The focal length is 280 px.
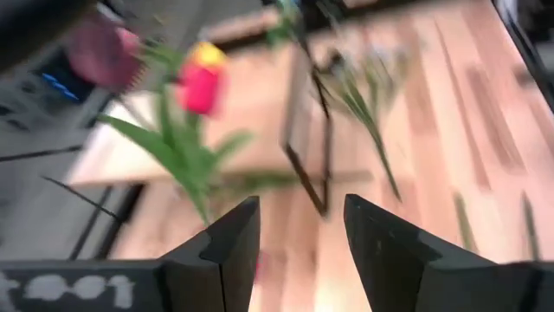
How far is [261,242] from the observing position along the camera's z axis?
43.0 cm

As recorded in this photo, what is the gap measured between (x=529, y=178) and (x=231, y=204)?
42.7 centimetres

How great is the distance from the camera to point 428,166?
0.41 metres

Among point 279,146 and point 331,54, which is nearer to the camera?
point 279,146

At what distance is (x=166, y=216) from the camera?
53.0 cm

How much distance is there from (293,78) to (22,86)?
3.60 metres

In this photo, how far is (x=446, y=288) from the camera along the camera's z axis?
5.1 centimetres

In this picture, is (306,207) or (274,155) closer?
(274,155)

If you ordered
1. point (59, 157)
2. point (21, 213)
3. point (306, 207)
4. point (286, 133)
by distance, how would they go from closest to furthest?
point (286, 133)
point (306, 207)
point (21, 213)
point (59, 157)

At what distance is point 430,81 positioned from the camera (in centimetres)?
49.5

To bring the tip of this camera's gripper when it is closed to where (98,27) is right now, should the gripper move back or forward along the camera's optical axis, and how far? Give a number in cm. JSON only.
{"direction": "forward", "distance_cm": 7.5}

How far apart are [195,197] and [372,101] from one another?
0.37 metres

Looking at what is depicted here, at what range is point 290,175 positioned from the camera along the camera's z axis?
1.591 feet

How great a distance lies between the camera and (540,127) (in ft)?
1.25

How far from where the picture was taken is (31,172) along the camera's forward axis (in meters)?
2.58

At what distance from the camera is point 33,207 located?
7.350 ft

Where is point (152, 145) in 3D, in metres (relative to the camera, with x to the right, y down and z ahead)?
(-0.106, -0.011, 0.236)

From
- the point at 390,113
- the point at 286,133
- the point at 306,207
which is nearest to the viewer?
the point at 286,133

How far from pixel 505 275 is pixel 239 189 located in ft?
1.56

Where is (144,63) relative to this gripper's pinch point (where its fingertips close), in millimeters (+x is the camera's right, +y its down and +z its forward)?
(-119, -96, 115)

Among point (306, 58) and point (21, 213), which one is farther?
point (21, 213)

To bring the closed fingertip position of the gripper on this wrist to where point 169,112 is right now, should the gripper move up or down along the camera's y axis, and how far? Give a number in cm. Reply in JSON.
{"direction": "up", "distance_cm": 5.9}

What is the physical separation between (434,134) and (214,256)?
1.490 ft

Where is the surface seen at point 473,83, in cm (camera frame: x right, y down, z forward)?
(32.4, -12.4, 46.0)

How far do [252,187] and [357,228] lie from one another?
413 mm

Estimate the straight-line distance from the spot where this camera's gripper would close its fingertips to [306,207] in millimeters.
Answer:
336

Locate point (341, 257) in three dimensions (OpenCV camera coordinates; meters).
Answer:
(0.084, 0.133, 0.376)
